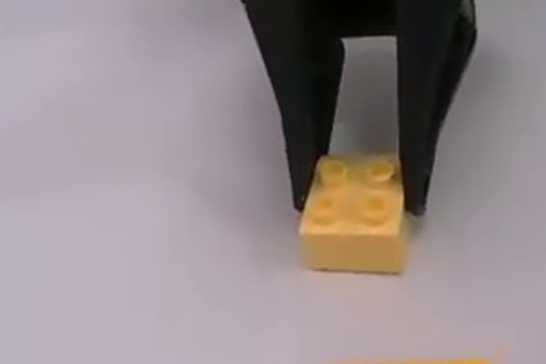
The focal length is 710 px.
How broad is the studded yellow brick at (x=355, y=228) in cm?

Best guess: 3.2 cm.

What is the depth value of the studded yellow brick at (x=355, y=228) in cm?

Approximately 22.5 cm.

